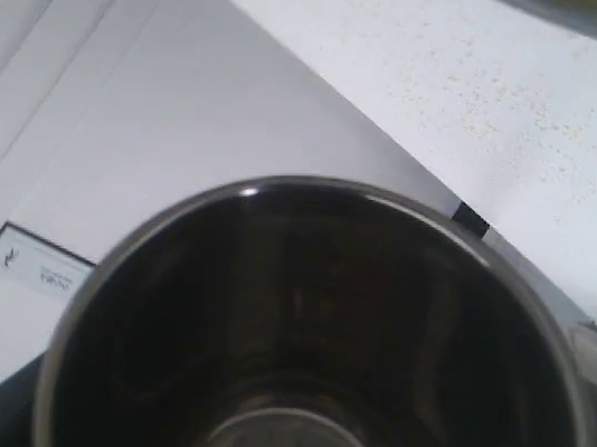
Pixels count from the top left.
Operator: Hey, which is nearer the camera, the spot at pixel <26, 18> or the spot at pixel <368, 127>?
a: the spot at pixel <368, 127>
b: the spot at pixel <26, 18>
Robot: b
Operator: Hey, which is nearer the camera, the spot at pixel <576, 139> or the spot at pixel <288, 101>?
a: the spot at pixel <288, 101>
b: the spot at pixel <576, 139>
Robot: b
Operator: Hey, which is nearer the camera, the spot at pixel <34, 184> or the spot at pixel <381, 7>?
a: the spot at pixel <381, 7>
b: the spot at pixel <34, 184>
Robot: a
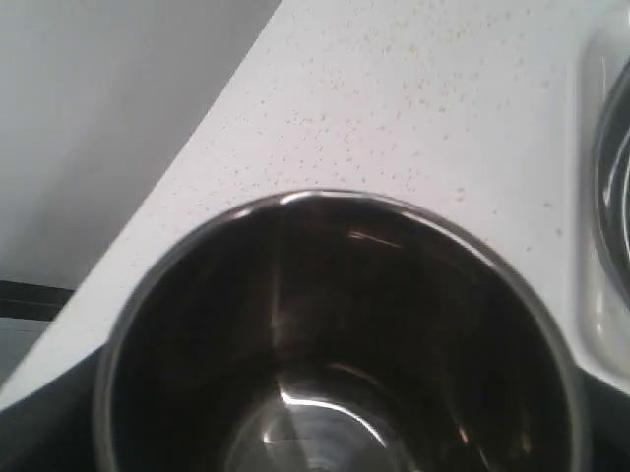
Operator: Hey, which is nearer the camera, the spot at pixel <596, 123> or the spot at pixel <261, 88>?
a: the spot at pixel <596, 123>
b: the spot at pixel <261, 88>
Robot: a
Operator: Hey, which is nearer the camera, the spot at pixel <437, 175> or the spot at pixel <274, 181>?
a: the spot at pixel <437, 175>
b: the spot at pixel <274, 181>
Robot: a
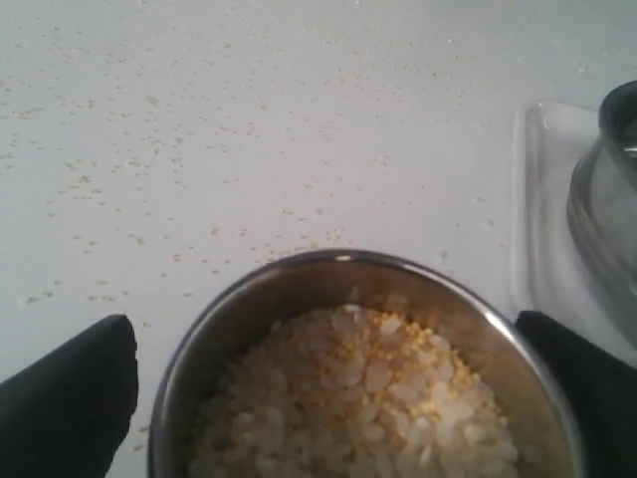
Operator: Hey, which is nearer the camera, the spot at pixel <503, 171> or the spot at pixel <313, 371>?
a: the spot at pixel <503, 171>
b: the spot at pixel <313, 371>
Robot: b
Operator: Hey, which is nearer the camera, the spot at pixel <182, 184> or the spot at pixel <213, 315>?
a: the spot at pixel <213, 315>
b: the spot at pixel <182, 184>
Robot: a
